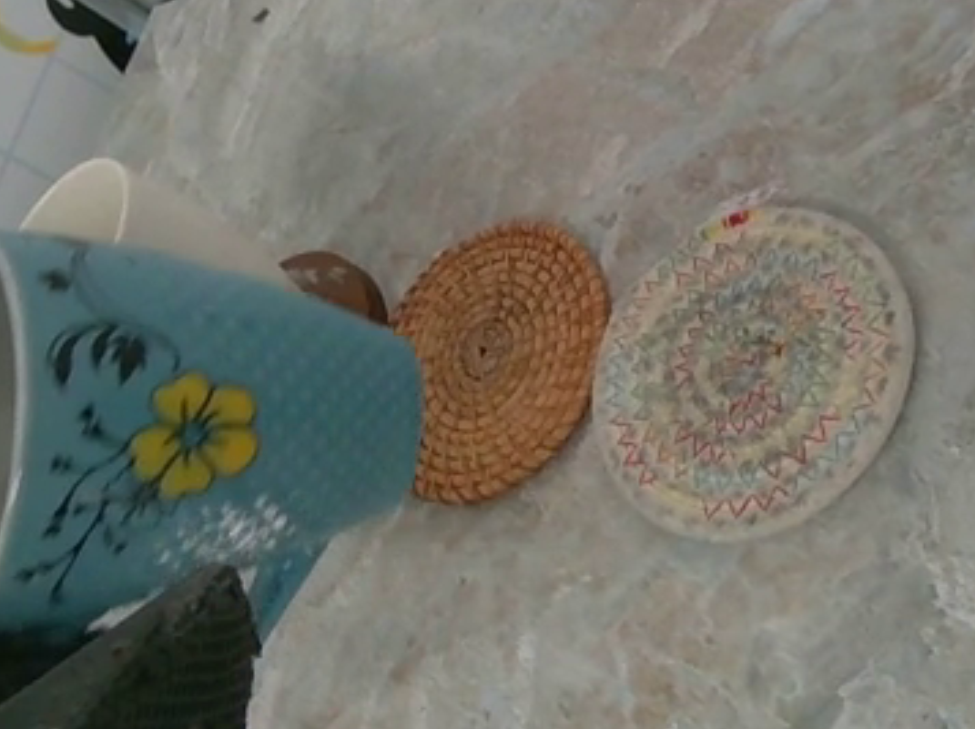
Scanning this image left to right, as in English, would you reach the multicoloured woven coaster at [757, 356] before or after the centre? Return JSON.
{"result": "after"}

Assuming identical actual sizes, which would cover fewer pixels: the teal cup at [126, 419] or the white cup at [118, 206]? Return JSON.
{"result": "the white cup"}

